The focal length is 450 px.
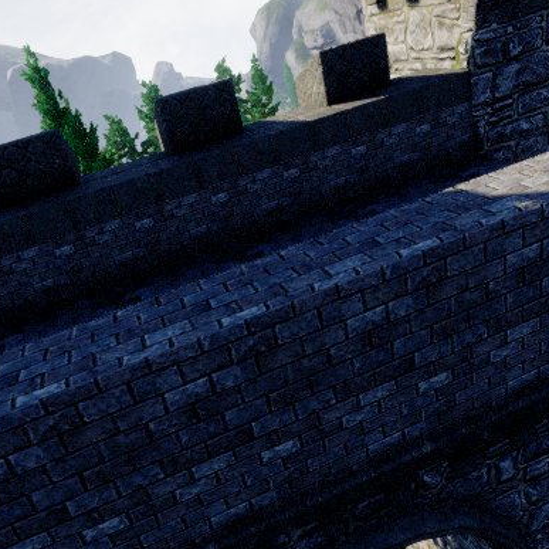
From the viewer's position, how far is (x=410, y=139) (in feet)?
27.7

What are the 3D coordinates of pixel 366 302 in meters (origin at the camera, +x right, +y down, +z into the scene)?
(0.86, 0.25, 4.67)

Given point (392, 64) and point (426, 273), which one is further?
point (392, 64)

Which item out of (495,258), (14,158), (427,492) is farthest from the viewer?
(427,492)

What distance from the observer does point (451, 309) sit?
5.16m

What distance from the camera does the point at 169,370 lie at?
162 inches

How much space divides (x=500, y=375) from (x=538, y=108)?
6.02m

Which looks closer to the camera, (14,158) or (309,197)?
(14,158)

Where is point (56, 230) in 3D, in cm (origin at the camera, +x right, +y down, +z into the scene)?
(-340, -68, 661)

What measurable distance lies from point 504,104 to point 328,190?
378 cm

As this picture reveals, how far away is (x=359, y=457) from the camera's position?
5.55 metres

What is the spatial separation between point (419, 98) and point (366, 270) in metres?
5.04

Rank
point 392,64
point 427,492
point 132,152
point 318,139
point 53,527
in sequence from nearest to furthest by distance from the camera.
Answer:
point 53,527
point 427,492
point 318,139
point 392,64
point 132,152

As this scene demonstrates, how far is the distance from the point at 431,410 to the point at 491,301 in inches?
55.7

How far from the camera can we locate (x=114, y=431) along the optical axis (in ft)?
13.6

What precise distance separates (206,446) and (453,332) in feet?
9.38

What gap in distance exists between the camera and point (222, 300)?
450cm

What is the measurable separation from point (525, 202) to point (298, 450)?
11.5 feet

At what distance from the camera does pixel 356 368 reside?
4977mm

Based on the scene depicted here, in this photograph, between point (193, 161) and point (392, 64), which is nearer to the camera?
point (193, 161)

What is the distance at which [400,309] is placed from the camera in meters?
4.88

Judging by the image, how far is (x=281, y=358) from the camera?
4.55 meters

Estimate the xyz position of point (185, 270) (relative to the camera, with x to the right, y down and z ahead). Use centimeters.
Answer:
(-151, -9, 746)
